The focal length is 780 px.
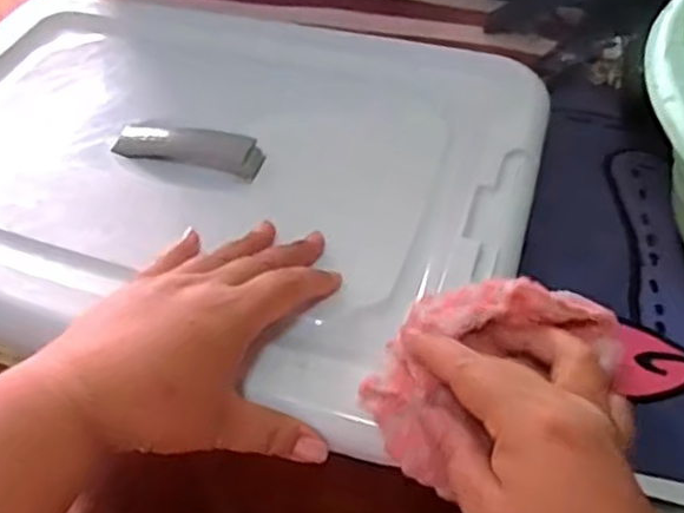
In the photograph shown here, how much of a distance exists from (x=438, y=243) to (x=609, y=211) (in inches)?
4.77

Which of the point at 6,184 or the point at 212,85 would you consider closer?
the point at 6,184

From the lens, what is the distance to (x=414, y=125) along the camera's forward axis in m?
0.532

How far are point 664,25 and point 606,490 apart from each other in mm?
256

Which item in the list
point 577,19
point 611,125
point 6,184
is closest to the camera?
point 6,184

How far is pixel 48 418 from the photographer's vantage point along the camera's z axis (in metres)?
0.310

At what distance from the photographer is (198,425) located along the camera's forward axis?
352 mm

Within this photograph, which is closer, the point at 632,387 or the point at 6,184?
the point at 632,387

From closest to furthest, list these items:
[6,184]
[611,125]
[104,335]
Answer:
[104,335] → [6,184] → [611,125]

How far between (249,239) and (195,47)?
8.66 inches

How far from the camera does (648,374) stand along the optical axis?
42.0 cm

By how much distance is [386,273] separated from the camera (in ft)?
1.468

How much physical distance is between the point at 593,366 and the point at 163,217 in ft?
0.860

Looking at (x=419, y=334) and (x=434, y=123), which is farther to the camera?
(x=434, y=123)

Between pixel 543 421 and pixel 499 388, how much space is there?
2.2cm

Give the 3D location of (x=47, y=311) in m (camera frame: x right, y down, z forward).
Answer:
(-0.162, 0.031, 0.424)

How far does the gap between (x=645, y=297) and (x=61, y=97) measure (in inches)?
15.96

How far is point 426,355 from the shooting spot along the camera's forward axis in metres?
0.372

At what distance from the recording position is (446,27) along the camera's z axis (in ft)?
2.113

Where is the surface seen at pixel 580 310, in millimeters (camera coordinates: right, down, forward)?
(119, 27, 399)

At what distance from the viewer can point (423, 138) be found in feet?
1.716

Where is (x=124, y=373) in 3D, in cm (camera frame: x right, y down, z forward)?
(-9.3, 5.0, 33.2)

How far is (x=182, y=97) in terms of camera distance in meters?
0.558
